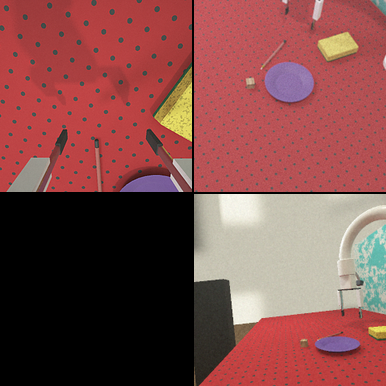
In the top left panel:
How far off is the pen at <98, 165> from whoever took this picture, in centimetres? 23.1 cm or so.
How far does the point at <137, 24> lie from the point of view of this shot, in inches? It's about 7.0 in away.
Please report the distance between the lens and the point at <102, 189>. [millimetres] Estimated at 255 mm.
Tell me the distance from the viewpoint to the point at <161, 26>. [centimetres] Estimated at 17.9 cm.
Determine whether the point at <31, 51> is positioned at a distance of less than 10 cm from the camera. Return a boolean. false
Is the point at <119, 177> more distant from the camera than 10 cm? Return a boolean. true
